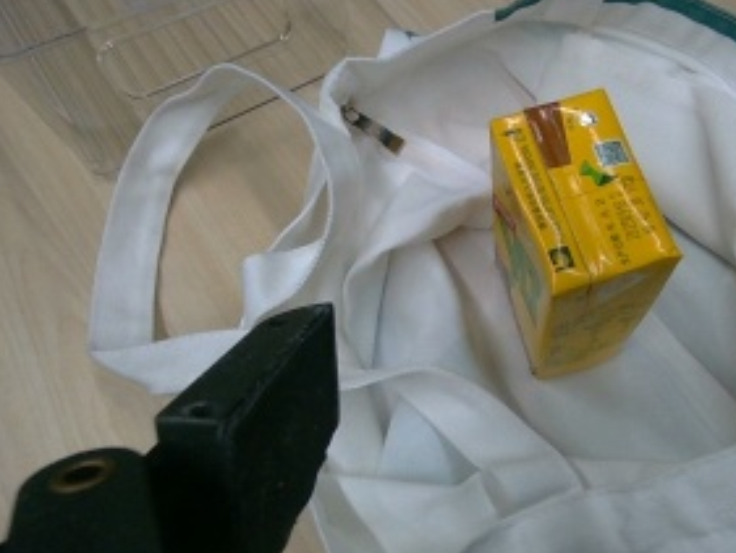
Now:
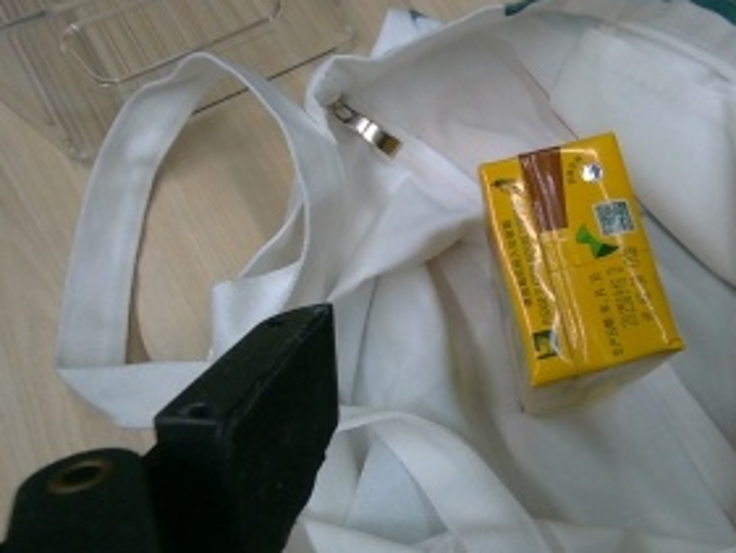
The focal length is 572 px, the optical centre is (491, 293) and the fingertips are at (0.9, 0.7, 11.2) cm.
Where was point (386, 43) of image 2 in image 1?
[390, 50]
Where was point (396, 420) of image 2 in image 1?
[420, 373]
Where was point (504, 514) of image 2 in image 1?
[530, 447]
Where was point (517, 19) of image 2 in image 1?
[503, 29]
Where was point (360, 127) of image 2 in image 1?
[367, 127]
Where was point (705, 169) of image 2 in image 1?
[682, 146]
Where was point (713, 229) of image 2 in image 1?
[693, 197]
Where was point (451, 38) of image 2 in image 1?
[447, 43]
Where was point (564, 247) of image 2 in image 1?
[570, 180]
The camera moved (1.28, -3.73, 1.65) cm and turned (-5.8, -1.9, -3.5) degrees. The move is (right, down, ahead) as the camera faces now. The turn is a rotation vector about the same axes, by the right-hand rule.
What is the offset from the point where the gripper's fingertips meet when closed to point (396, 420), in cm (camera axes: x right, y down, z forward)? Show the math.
Match in image 1: (420, 373)
Lens distortion: small
With the camera's turn undone = (420, 373) rotated by (5.8, 1.9, 3.5) degrees = (437, 311)
Shift in y = 311 − 420 = -109 px
Pixels from centre = 311 − 293 = 18 px
Depth = (focal length × move down − pixels from centre × move ahead) / shift = (572 × (-3.73) − 18 × 1.65) / (-109) = (-2133.56 − 29.7) / (-109) = -2163.26 / (-109) = 19.8 cm
Right of the camera = (x − centre x) × depth / focal length = (396 − 491) × 19.8 / 572 = -3.3 cm
Down from the camera = (y − centre y) × depth / focal length = (420 − 293) × 19.8 / 572 = 4.4 cm
From the fingertips = (right, down, depth) − fingertips = (-3.3, 4.4, 19.8) − (0.9, 0.7, 11.2) = (-4.2, 3.7, 8.6) cm
If I closed now, would that point be between the fingertips? no
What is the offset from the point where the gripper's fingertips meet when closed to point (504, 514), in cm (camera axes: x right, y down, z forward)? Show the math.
Match in image 1: (530, 447)
Lens distortion: small
With the camera's turn undone = (530, 447) rotated by (5.8, 1.9, 3.5) degrees = (540, 389)
Shift in y = 389 − 514 = -125 px
Pixels from centre = 389 − 293 = 96 px
Depth = (focal length × move down − pixels from centre × move ahead) / shift = (572 × (-3.73) − 96 × 1.65) / (-125) = (-2133.56 − 158.4) / (-125) = -2291.96 / (-125) = 18.3 cm
Right of the camera = (x − centre x) × depth / focal length = (504 − 491) × 18.3 / 572 = 0.4 cm
Down from the camera = (y − centre y) × depth / focal length = (514 − 293) × 18.3 / 572 = 7.1 cm
From the fingertips = (right, down, depth) − fingertips = (0.4, 7.1, 18.3) − (0.9, 0.7, 11.2) = (-0.5, 6.4, 7.1) cm
If I closed now, would that point be between the fingertips? no
